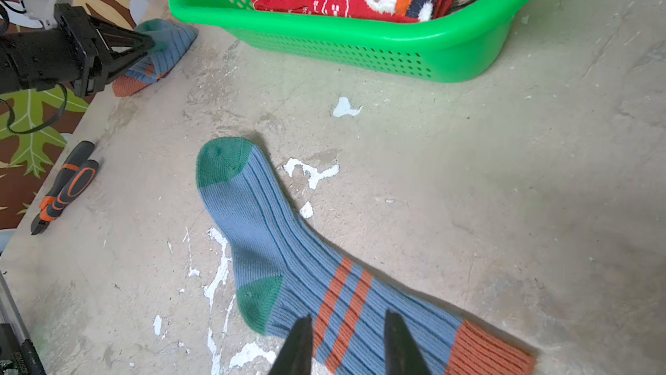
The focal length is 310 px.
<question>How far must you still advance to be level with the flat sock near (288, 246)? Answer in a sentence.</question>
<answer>In the pointing direction, the distance still to close between the jaws and the flat sock near (288, 246) is 5.6 in.</answer>
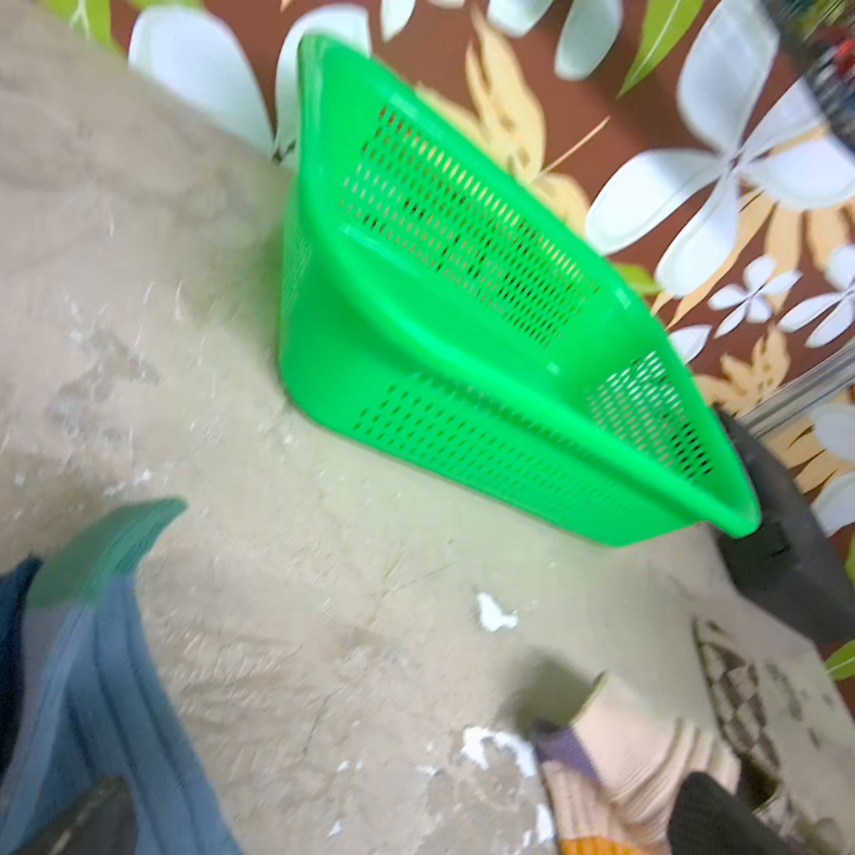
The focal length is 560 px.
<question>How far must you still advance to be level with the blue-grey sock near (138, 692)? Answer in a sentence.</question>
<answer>In the pointing direction, the distance still to close between the jaws and the blue-grey sock near (138, 692) is 2.6 in.</answer>
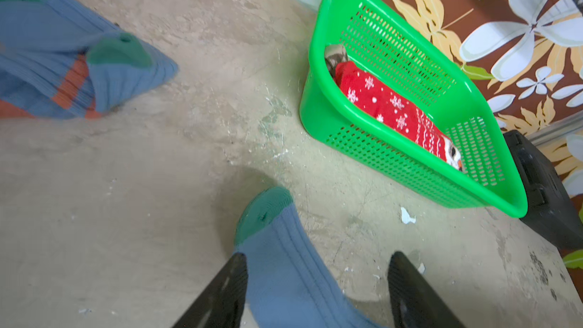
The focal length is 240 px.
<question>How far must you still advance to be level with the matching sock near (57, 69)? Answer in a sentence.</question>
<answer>In the pointing direction, the distance still to close between the jaws and the matching sock near (57, 69) is 4.1 in.</answer>
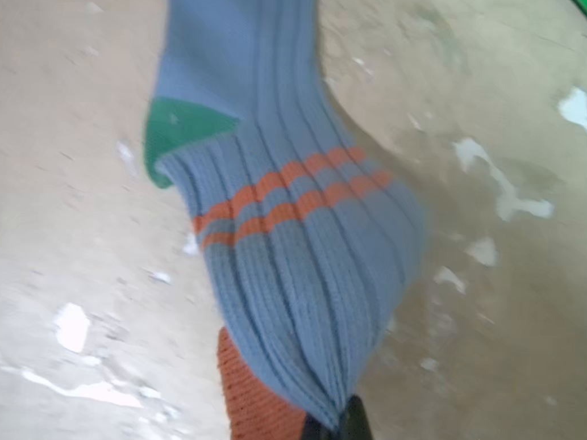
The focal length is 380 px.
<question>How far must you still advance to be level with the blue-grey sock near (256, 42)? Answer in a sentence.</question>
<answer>In the pointing direction, the distance still to close between the jaws and the blue-grey sock near (256, 42) is 5.3 in.</answer>
